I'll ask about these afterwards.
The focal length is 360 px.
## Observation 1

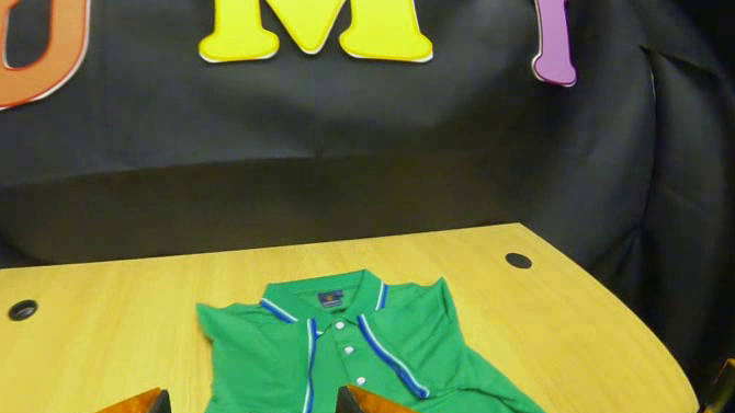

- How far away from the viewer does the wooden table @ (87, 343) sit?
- 285mm
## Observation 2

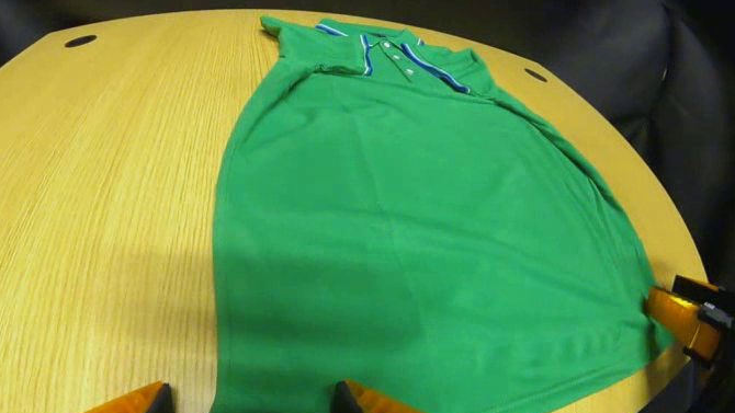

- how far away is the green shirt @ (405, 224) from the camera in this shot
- 204mm
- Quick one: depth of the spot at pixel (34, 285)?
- 115mm
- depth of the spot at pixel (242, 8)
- 523mm
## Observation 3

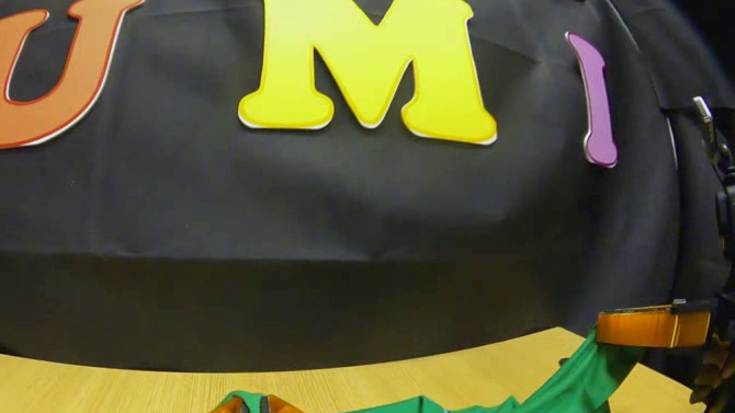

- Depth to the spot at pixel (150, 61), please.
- 333mm
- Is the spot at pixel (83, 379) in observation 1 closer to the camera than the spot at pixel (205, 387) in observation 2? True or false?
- false
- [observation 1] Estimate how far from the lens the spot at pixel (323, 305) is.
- 430mm
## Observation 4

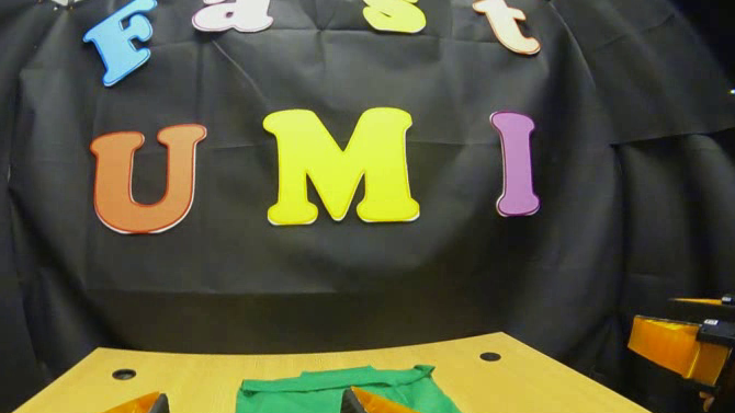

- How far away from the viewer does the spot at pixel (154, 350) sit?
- 643mm
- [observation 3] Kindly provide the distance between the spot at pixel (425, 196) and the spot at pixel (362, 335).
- 211mm
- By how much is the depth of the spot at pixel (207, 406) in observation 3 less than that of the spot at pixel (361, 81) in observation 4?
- 538mm
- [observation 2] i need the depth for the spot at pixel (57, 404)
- 82mm
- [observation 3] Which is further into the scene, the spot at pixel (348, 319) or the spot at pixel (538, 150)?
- the spot at pixel (538, 150)
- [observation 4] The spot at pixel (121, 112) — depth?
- 708mm
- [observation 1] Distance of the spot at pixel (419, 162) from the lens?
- 578mm
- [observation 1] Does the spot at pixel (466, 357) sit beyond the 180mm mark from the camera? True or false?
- true
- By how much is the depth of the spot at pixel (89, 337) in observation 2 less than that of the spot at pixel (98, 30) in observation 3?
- 202mm
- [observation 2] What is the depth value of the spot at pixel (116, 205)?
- 167mm
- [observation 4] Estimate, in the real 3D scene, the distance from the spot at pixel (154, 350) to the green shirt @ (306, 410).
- 440mm
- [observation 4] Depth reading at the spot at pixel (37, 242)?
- 562mm
